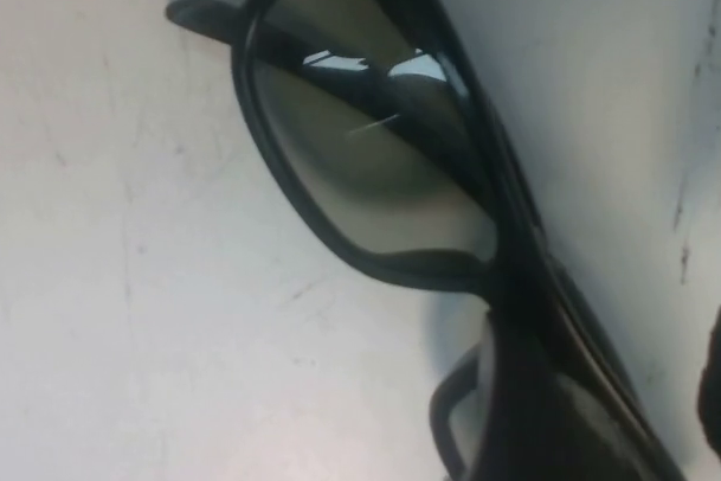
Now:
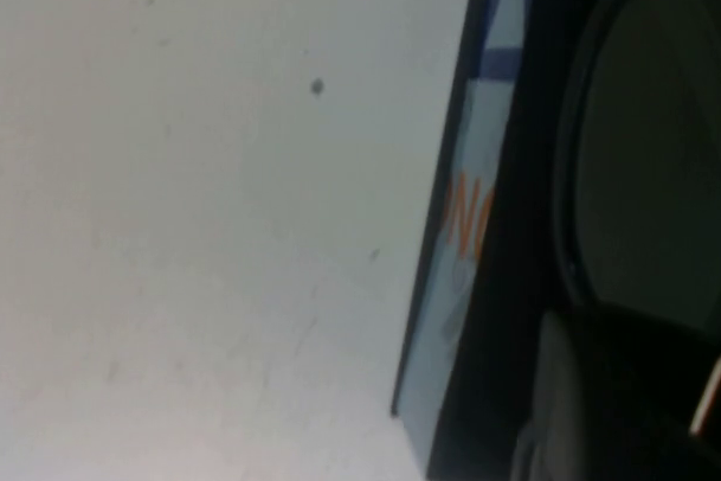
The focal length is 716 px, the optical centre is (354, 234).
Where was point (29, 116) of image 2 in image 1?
out of view
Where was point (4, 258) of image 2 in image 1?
out of view
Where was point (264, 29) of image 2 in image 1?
out of view
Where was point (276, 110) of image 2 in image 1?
out of view
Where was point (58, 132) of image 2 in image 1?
out of view
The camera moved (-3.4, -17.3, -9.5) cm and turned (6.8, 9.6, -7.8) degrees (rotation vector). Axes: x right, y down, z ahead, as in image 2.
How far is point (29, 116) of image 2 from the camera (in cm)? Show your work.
Match in image 1: out of view, so can't triangulate
Estimated depth ≈ 18.0 cm
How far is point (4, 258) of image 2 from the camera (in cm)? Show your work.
Match in image 1: out of view, so can't triangulate
Estimated depth ≈ 18.6 cm
